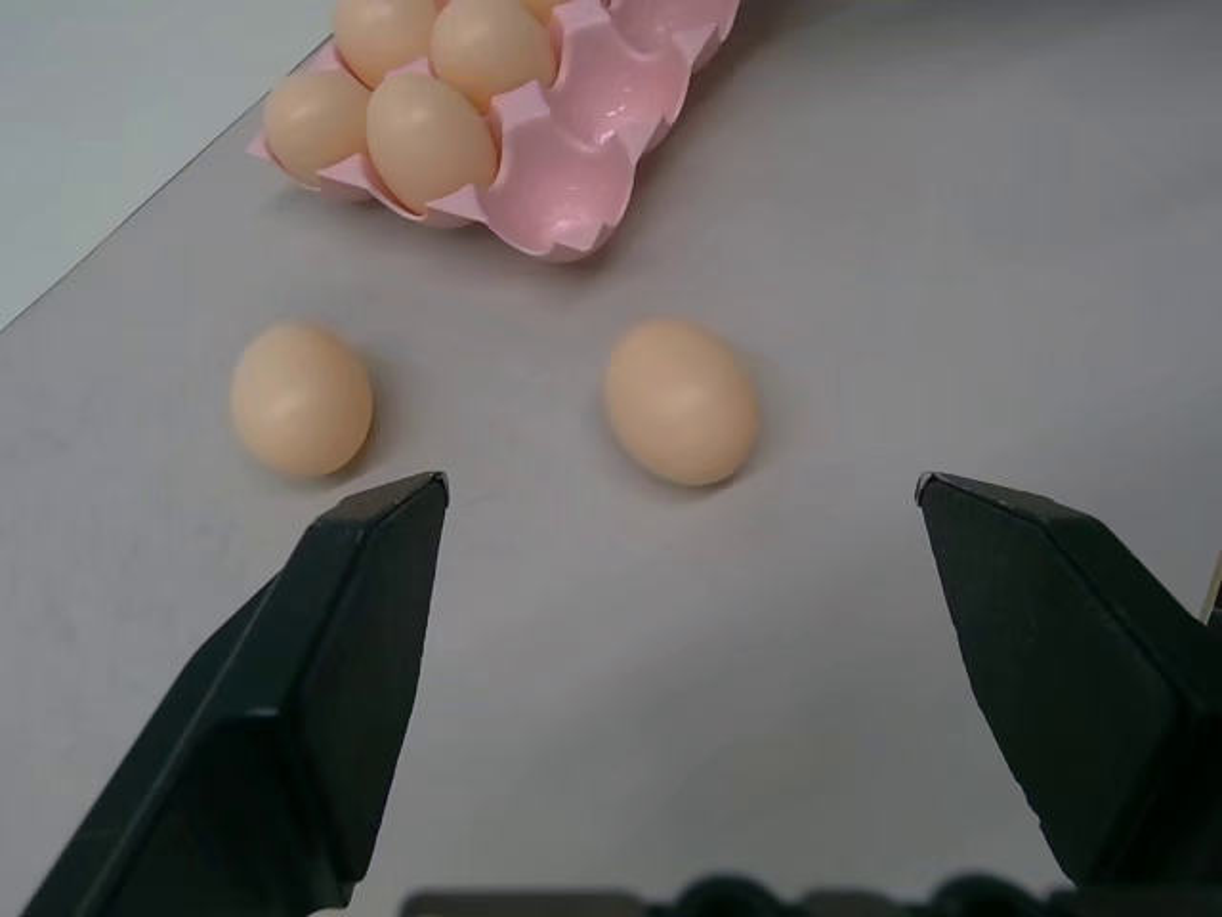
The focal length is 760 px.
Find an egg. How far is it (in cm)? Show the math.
Pixel: (680, 409)
Endpoints: (679, 321), (679, 484)
Size in pixels = 484 - 321 = 163 px
Physical size ~ 4.4 cm
Depth = focal length * physical size / size in pixels = 760 * 4.4 / 163 = 20.5 cm
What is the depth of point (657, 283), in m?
0.248
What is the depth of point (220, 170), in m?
0.305
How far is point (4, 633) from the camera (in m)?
0.222
